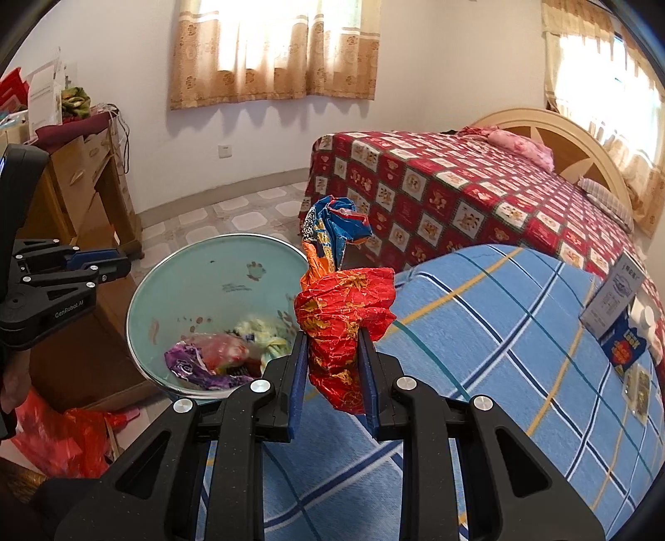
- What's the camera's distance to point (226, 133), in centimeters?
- Approximately 138.4cm
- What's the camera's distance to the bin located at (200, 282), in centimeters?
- Approximately 33.1cm
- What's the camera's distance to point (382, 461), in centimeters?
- Approximately 12.7cm
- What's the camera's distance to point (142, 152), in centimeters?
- Approximately 109.5cm
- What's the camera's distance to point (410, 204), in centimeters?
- Approximately 74.2cm
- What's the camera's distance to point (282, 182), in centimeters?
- Approximately 186.2cm
